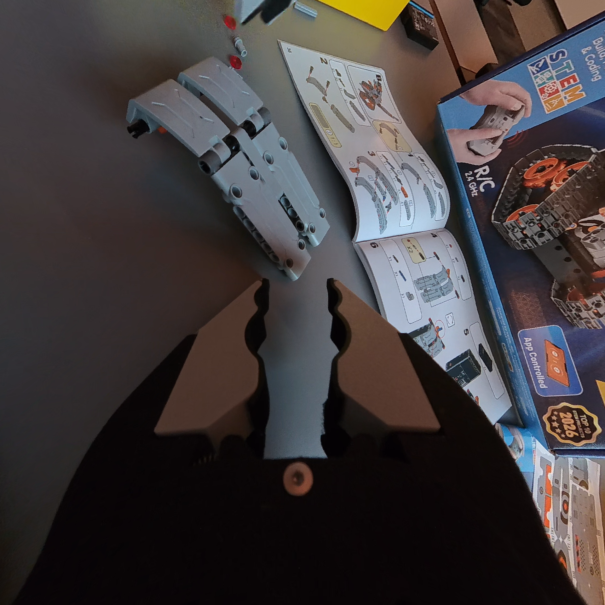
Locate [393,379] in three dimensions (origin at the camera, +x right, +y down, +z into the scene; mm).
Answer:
(27, 23, 76)

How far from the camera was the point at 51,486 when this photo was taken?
97 millimetres

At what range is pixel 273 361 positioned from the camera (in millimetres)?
147

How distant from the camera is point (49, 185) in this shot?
11.7 cm

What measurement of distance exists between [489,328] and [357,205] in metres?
0.189

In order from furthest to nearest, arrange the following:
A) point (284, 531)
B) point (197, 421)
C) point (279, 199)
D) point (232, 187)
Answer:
point (279, 199) > point (232, 187) > point (197, 421) > point (284, 531)

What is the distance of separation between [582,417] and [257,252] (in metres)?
0.263

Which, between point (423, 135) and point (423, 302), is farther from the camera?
point (423, 135)

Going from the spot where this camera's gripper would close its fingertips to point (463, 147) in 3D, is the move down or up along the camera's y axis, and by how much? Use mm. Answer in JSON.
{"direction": "up", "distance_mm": 126}

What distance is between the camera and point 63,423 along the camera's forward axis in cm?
10.2

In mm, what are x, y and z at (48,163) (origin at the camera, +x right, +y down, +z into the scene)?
(-118, -65, 118)

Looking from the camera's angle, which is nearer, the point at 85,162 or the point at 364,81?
the point at 85,162

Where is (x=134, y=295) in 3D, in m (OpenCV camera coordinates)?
(-0.081, -0.004, 0.123)

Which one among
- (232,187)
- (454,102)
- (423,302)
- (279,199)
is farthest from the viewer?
(454,102)

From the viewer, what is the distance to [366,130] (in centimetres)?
22.3

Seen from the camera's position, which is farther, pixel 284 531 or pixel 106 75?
pixel 106 75

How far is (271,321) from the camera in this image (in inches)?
5.99

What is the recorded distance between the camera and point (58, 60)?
0.426 feet

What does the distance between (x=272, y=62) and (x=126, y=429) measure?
0.258m

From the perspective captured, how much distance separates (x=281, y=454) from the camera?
5.43 inches

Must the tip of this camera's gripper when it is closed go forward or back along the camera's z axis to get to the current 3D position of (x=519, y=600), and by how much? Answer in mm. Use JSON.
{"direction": "back", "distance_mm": 116}

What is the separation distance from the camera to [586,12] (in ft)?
12.387

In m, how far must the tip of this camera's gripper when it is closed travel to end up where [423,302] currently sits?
0.115

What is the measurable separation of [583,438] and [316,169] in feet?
0.923

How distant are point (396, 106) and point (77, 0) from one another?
25.8 centimetres

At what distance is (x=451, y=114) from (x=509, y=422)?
291 mm

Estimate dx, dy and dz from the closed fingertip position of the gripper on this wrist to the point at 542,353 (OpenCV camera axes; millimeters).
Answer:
(189, 53, 45)
